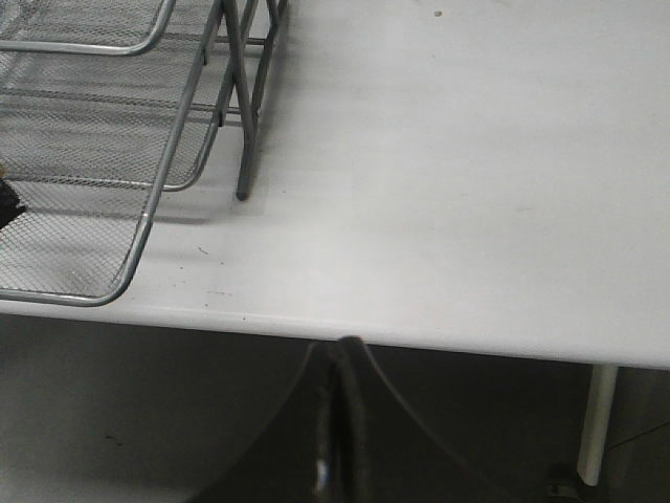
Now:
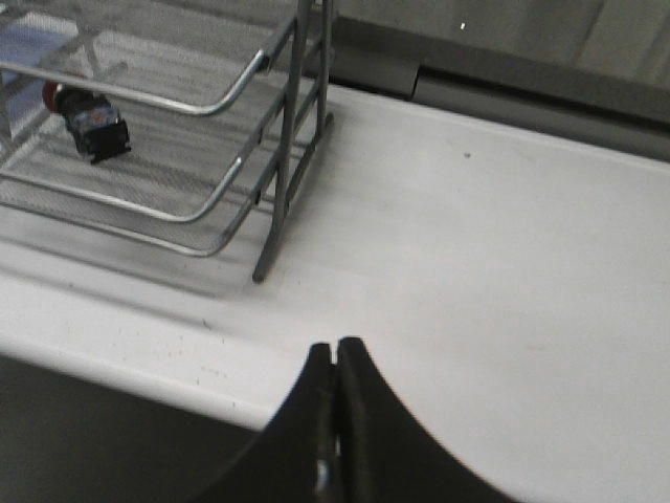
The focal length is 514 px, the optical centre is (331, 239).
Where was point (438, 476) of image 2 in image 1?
on the gripper
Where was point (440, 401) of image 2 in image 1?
[434, 281]
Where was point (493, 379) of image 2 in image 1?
[483, 250]
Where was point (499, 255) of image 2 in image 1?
[480, 121]
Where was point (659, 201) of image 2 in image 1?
[644, 26]
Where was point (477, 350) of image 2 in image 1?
[465, 224]
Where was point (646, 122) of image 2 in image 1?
out of view
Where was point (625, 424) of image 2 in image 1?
[612, 268]
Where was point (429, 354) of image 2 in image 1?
[419, 238]
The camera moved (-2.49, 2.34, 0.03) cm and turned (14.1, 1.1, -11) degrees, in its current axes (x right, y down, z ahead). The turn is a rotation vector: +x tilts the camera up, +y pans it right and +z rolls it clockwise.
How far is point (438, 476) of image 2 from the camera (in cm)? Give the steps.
Match in image 1: it moves with the camera, so can't triangulate
Depth by eye ≈ 6.4 cm
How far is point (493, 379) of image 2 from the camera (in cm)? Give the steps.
Match in image 1: (483, 250)
Lens distortion: small
Without the rotation = (483, 250) rotated by (-14.1, -1.1, 11) degrees = (461, 408)
Parallax in x = 461 − 493 = -32 px
Pixels from centre = 461 − 331 = 130 px
Depth = (focal length × move right − pixels from centre × move ahead) ÷ parallax = (514 × (-2.49) − 130 × 0.03) ÷ (-32) = (-1279.86 − 3.9) ÷ (-32) = -1283.76 ÷ (-32) = 40.1 cm
